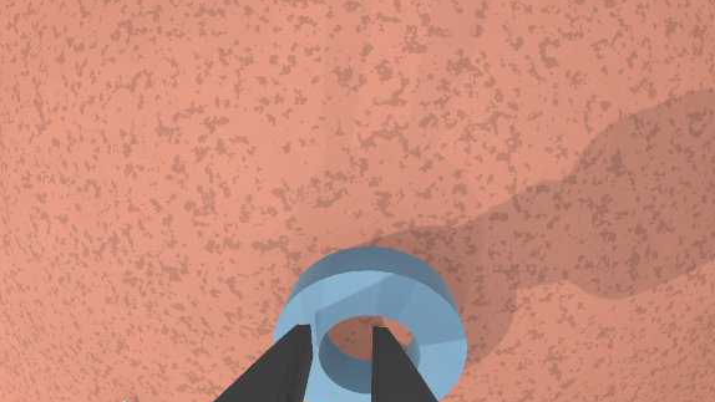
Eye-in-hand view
1. What distance along the pointing axis separates the jaws from the spot at pixel (624, 396)? In centimetres, please. Round it. Use a full sentence.
The fingertips would draw even with the spot at pixel (624, 396) after a forward move of 2 centimeters.
2. Forward distance along the gripper's pointing direction, fingertips to the spot at pixel (672, 66)? In centimetres, please. Round it. Use a full sentence.
Looking down the gripper's axis, the fingertips are behind the spot at pixel (672, 66) by 2 centimeters.
3. Is the gripper more to the left than the roll of tape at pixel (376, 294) is? Answer yes or no.
Yes.
4. For alignment with the spot at pixel (624, 396), would you move the gripper left or right? Use a full sentence.
To center on the spot at pixel (624, 396), the arm must translate right.
5. The roll of tape is how far from the camera? In centimetres, please. Round it. Use a full sentence.
The distance between the lens and the roll of tape is 11 centimeters.
